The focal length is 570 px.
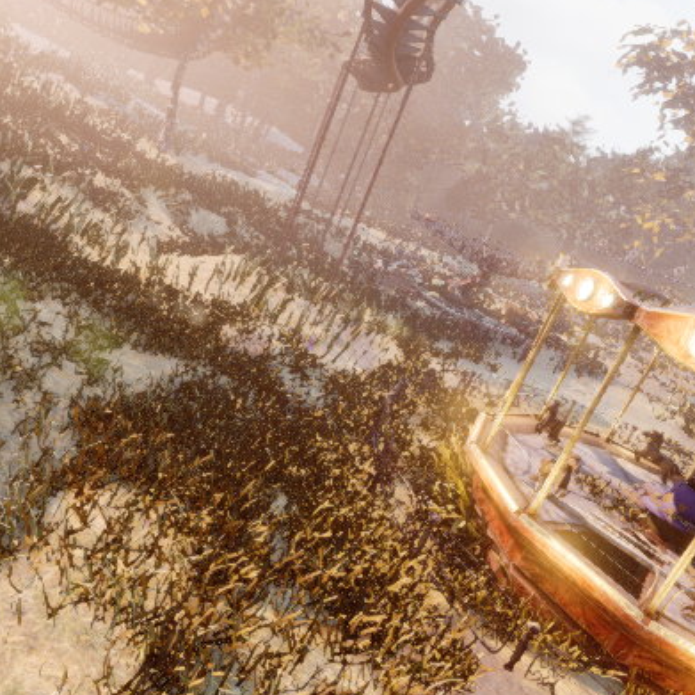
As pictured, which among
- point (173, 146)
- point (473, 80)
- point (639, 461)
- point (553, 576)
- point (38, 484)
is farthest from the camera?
point (473, 80)

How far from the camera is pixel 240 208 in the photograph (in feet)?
92.3

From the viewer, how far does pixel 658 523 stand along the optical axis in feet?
35.5

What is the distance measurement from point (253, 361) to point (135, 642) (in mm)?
8400

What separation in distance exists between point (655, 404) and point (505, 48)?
65.1m

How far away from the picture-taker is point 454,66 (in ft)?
257

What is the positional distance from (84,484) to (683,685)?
814 centimetres

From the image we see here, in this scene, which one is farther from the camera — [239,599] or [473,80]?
[473,80]

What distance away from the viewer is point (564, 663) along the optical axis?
25.9ft

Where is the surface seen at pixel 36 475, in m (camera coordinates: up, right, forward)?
(-1.25, -3.08, 5.47)

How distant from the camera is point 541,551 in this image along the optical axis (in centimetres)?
893

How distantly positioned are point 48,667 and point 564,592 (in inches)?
289

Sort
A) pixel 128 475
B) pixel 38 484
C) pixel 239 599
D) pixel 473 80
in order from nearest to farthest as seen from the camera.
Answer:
pixel 239 599, pixel 38 484, pixel 128 475, pixel 473 80

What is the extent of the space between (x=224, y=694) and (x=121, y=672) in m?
0.81

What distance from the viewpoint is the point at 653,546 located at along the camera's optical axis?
10.3m

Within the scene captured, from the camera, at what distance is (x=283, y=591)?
6.13m

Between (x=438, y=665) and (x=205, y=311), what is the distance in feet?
31.6

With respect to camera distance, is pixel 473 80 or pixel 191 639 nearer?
pixel 191 639

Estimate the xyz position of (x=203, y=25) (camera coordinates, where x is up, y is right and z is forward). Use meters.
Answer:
(19.03, -8.56, 32.17)

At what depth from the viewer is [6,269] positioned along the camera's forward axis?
9738 mm

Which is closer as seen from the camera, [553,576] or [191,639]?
[191,639]

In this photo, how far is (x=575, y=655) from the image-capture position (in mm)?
8077

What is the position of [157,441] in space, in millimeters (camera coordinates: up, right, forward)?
(-1225, -2525, 7391)
